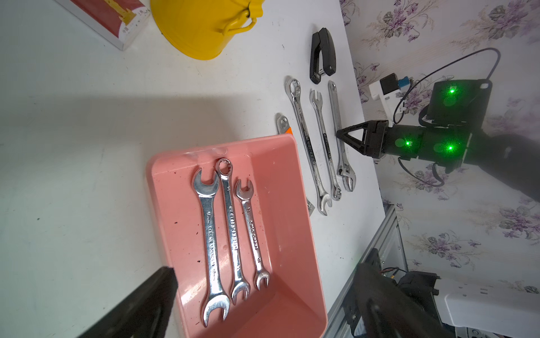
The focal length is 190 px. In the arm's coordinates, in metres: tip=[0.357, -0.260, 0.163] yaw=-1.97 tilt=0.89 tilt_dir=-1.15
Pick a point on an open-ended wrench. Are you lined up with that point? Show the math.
Open-ended wrench: pixel (244, 195)
Where the gripper would land, going straight down: (179, 230)
Error right in the image ≈ 0.082 m
Error up in the image ≈ 0.036 m
Image right, in the arm's axes = (cos(yaw), sin(yaw)) = (cos(-1.97), sin(-1.97)) = (-0.389, -0.921)
Image up, in the arm's axes = (-sin(yaw), cos(yaw)) = (0.921, -0.389)
Move = error right × image right + error up × image up = 0.082 × (-0.389, -0.921) + 0.036 × (0.921, -0.389) = (0.001, -0.090) m
Goal = tip + move = (0.357, -0.260) + (0.001, -0.090) = (0.358, -0.350) m
Length of the move = √(0.001² + (-0.090)²) = 0.090 m
Lined up (within 0.02 m)? 0.090 ≥ 0.02, so no
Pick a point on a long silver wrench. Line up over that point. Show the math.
Long silver wrench: pixel (315, 99)
Where the gripper would land, going straight down: (179, 230)
Error right in the image ≈ 0.271 m
Error up in the image ≈ 0.230 m
Image right, in the arm's axes = (cos(yaw), sin(yaw)) = (cos(-1.97), sin(-1.97)) = (-0.389, -0.921)
Image up, in the arm's axes = (-sin(yaw), cos(yaw)) = (0.921, -0.389)
Move = error right × image right + error up × image up = 0.271 × (-0.389, -0.921) + 0.230 × (0.921, -0.389) = (0.106, -0.339) m
Goal = tip + move = (0.357, -0.260) + (0.106, -0.339) = (0.463, -0.599) m
Length of the move = √(0.106² + (-0.339)²) = 0.355 m
Lined up already (within 0.02 m)? 0.355 ≥ 0.02, so no
